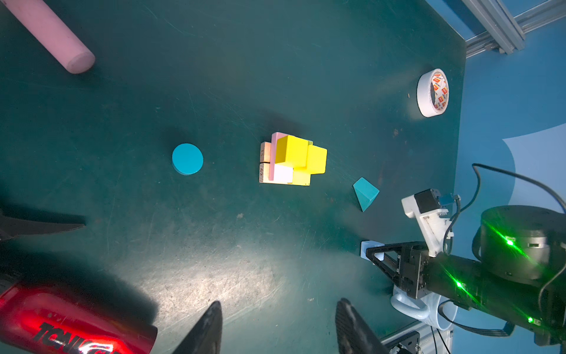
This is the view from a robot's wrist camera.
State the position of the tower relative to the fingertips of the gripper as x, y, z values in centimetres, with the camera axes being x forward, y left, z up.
(14.3, -1.7, 9.0)
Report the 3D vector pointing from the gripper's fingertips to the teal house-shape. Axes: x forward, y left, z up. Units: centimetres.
(26.7, -15.8, 5.7)
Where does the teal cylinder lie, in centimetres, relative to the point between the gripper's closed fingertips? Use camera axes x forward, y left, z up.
(11.4, 9.5, 8.8)
